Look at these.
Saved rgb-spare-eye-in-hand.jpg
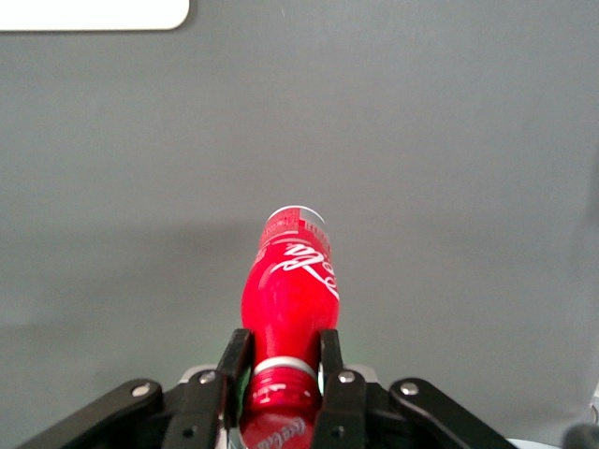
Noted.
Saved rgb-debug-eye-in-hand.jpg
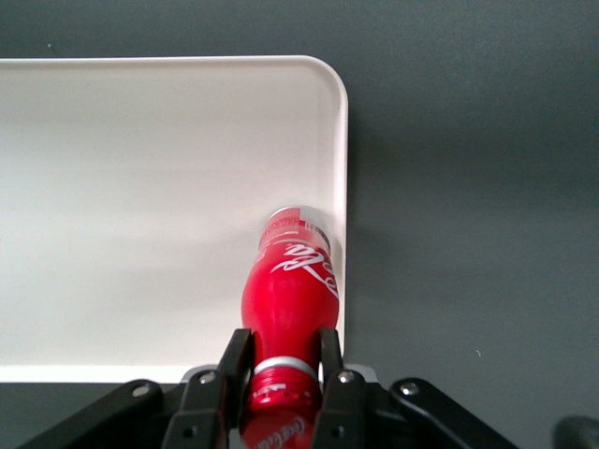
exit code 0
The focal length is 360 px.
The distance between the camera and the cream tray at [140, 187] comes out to 290 millimetres.
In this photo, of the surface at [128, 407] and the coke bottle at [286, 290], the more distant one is the coke bottle at [286, 290].
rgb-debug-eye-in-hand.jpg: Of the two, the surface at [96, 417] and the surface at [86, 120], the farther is the surface at [86, 120].
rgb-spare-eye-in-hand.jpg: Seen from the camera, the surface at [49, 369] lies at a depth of 648 millimetres.
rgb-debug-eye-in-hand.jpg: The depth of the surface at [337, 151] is 282 millimetres.
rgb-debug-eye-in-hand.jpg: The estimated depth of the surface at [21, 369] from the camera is 325 millimetres.
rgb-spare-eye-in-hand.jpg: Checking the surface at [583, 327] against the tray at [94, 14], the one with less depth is the tray at [94, 14].
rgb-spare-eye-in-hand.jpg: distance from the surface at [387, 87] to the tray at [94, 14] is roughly 413 millimetres
